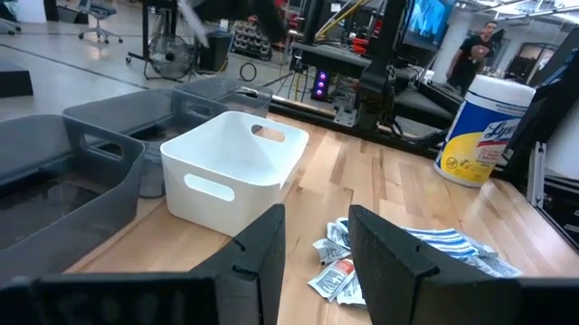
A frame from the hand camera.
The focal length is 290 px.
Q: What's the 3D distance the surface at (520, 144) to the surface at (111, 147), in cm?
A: 76.8 centimetres
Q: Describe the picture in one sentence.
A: A black two-fingered gripper is above a wooden table with small packets, a white bin, grey bins and a white canister with a blue and yellow label, with a workshop-like room behind.
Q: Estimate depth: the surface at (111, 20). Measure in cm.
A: 432.7 centimetres
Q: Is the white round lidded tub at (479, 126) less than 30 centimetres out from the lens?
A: no
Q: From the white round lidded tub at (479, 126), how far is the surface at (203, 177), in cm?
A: 51.4 centimetres
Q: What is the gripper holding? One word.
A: nothing
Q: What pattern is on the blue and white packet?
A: stripes
